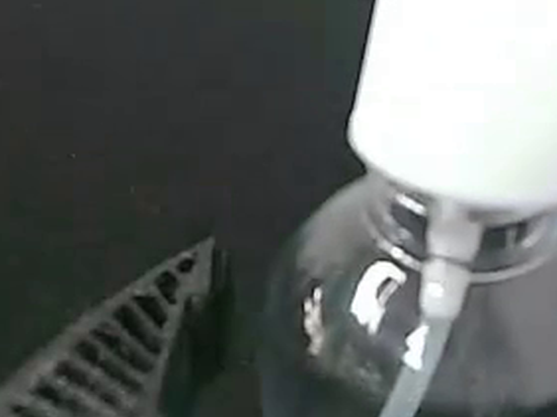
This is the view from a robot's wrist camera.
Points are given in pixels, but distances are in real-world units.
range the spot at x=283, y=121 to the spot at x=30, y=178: 68 millimetres
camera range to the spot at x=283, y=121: 246 millimetres
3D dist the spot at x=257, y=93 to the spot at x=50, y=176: 62 millimetres
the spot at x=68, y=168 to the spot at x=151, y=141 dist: 23 millimetres
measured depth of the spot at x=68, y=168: 230 millimetres
